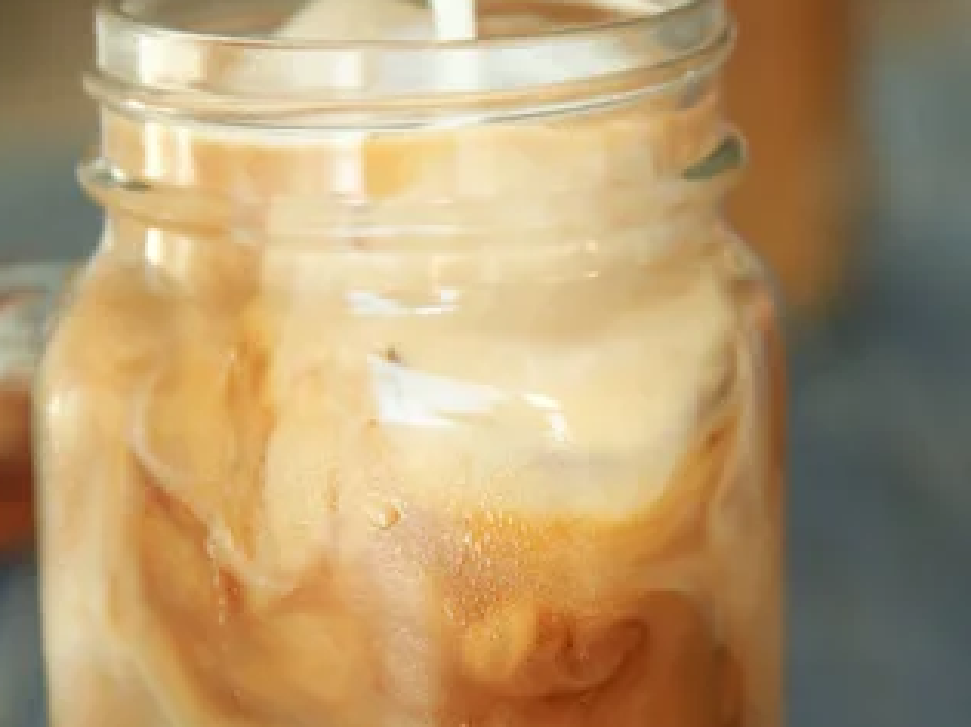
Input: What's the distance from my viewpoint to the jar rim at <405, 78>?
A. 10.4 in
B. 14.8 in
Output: B
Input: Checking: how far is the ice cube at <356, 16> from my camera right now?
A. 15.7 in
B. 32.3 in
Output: A
